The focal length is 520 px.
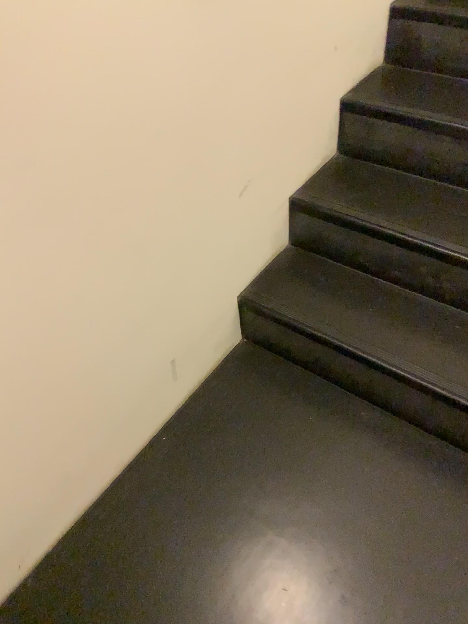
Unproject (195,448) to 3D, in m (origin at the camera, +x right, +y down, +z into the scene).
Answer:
(-0.10, 0.37, 1.33)

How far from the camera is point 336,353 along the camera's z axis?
133cm

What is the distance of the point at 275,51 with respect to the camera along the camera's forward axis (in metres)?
1.13

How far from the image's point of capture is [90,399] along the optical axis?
1.09 meters

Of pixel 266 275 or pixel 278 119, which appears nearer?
pixel 278 119

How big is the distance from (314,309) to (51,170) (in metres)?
0.81

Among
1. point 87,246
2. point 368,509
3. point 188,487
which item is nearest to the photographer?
point 87,246

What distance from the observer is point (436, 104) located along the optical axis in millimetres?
1449

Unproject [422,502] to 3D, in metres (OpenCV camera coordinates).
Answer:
(0.43, 0.45, 1.18)

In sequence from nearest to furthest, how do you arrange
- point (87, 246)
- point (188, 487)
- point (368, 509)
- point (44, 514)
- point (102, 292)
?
point (87, 246) → point (102, 292) → point (44, 514) → point (368, 509) → point (188, 487)

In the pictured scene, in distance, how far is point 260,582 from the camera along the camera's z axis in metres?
1.09

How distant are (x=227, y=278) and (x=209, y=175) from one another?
32 cm

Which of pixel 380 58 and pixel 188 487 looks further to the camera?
pixel 380 58

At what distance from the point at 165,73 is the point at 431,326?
87 cm

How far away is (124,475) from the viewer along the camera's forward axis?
129 cm

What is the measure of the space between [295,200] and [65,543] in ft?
3.45

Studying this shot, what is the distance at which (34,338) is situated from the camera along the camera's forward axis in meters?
0.89

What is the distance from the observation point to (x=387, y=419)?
4.37 ft

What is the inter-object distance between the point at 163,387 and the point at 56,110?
75 centimetres

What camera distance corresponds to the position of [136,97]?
862 mm

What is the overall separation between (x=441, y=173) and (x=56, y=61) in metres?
1.08

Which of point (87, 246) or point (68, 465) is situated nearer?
point (87, 246)

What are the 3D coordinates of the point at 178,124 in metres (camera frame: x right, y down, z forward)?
(-0.10, -0.34, 0.97)
